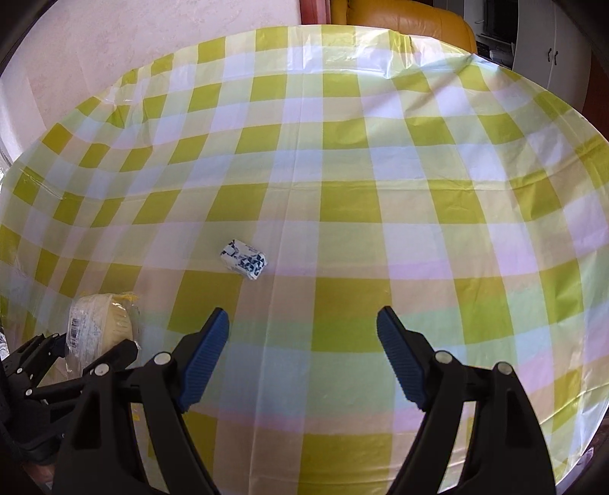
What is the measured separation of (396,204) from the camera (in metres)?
0.207

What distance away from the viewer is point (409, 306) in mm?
154

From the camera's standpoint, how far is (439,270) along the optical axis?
16.7cm

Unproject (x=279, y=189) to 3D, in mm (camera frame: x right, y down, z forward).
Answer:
(-24, -63, 234)

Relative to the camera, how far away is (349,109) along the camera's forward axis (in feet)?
0.920

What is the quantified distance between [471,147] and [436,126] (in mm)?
55

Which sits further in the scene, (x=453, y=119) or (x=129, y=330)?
(x=453, y=119)

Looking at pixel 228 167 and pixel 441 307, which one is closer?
pixel 441 307

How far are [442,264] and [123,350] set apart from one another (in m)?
0.256

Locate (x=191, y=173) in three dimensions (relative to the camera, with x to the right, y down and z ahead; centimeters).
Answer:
(-14.6, -10.1, 26.9)

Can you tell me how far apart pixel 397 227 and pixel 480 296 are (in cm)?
9.6

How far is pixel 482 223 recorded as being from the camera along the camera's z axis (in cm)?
18.0

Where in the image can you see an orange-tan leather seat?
(411, 21)

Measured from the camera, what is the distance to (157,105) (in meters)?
0.308

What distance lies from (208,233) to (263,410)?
0.160 meters

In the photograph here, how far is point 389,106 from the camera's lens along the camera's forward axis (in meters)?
0.262

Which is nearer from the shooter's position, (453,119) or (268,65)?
(453,119)

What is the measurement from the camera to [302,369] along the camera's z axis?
0.137 m
